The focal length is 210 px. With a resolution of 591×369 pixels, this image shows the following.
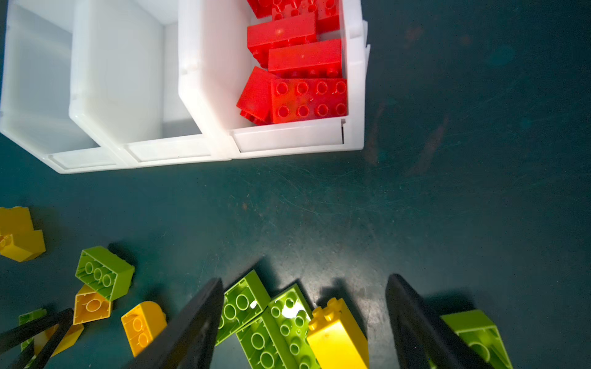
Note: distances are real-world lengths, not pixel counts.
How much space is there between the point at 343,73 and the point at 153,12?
0.761 feet

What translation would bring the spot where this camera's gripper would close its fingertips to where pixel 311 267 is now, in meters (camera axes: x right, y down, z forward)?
(0.016, 0.037, 0.103)

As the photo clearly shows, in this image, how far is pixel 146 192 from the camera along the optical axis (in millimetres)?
258

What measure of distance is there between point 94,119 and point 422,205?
0.299 metres

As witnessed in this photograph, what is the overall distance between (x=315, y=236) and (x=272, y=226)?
4.5 centimetres

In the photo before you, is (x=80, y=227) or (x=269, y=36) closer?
(x=269, y=36)

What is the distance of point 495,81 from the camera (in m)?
0.167

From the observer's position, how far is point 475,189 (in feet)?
0.545

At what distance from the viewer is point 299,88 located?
0.164 m

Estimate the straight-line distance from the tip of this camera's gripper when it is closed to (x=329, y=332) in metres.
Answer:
0.095

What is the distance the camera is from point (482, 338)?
14.3 centimetres

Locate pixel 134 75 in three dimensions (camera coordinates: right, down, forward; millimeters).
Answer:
(-174, -95, 221)

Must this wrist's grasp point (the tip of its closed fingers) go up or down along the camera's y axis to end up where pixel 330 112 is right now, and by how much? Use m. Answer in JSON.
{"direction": "up", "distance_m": 0.095}

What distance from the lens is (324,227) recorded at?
0.645ft

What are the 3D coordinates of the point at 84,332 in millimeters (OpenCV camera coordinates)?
(-278, 200, 272)

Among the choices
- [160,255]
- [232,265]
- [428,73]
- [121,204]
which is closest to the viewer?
[428,73]

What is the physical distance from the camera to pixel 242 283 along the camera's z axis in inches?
7.85

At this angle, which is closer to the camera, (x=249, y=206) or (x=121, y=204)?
(x=249, y=206)

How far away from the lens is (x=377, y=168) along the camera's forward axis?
0.614 ft

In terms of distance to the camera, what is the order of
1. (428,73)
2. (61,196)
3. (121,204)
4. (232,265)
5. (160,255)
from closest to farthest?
(428,73)
(232,265)
(160,255)
(121,204)
(61,196)

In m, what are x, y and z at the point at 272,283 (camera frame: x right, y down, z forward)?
(-0.024, 0.106, 0.207)

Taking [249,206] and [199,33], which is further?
[249,206]

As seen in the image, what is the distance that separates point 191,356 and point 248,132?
13.5cm

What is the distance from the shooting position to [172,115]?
0.249 m

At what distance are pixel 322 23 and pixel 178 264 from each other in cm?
28.4

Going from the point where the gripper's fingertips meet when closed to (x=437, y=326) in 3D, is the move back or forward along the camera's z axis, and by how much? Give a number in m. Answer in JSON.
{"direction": "back", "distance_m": 0.029}

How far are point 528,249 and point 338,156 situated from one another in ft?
0.511
